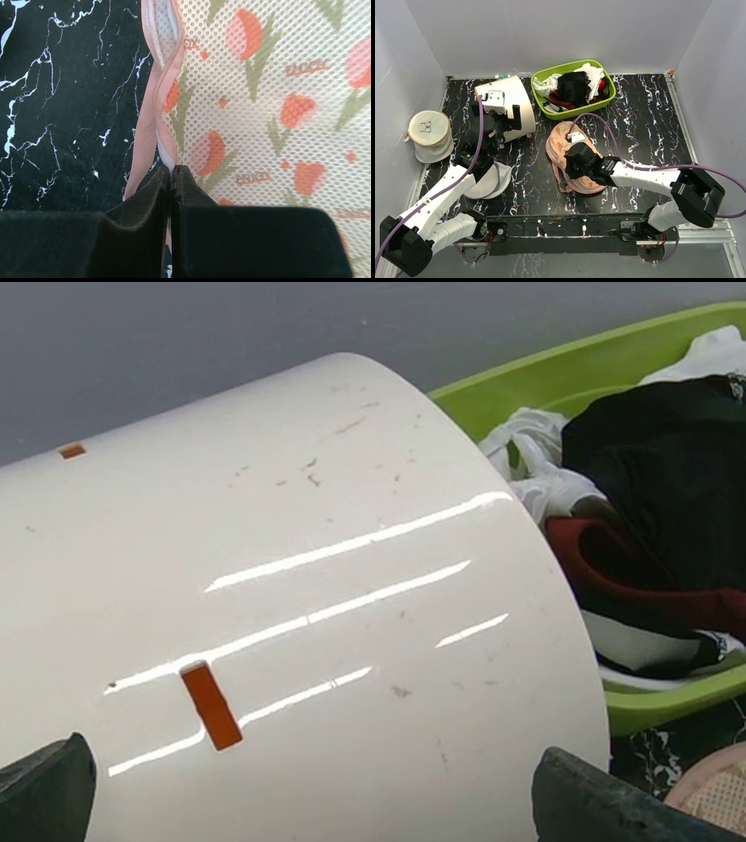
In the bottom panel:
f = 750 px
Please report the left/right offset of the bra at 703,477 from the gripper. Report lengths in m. About 0.222 meters to the right, I think.
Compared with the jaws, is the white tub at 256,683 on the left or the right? Left!
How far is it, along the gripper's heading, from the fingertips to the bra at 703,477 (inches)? About 11.0 inches.
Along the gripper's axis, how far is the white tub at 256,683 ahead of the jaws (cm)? The white tub at 256,683 is 3.7 centimeters ahead.
